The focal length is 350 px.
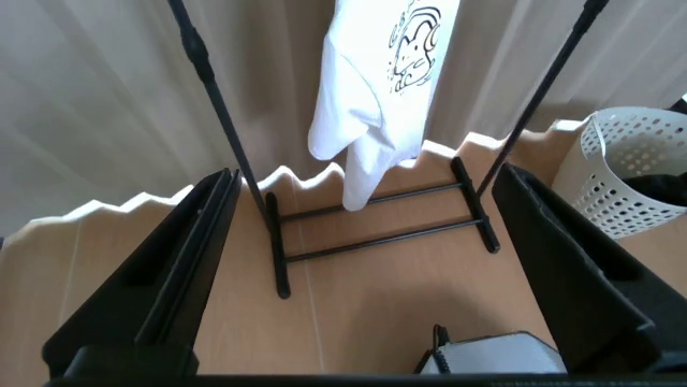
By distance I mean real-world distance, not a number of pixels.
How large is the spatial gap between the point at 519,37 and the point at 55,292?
5.785 feet

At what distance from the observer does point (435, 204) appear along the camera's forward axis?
135.7 centimetres

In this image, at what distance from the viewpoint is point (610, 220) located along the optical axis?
44.39 inches

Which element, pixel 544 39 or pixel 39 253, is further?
pixel 39 253

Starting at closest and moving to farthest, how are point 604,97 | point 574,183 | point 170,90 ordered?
point 170,90 → point 574,183 → point 604,97

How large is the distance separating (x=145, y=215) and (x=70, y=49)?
737 millimetres

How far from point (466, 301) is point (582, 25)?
0.849 metres

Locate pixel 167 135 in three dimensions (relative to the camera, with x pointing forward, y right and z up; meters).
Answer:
(1.081, -0.531, 0.175)

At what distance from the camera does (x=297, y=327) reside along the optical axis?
1.145m

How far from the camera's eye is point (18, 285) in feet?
4.079

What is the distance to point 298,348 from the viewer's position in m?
1.113

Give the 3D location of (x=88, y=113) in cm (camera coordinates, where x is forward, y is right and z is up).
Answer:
(94.8, -68.5, 21.5)

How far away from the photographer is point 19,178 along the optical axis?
1100 millimetres

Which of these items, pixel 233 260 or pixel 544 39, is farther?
pixel 233 260

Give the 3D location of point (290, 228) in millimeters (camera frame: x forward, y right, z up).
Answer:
(1323, -189, -133)

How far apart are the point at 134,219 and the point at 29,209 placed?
1.105ft

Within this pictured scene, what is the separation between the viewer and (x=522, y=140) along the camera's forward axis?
151.4 centimetres

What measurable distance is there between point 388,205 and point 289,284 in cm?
46.8

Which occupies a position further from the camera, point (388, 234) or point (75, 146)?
point (388, 234)

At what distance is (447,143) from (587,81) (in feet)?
1.751

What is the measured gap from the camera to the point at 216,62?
88.0cm

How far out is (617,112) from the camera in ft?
3.826

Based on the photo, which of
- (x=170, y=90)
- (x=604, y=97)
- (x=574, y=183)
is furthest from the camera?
(x=604, y=97)
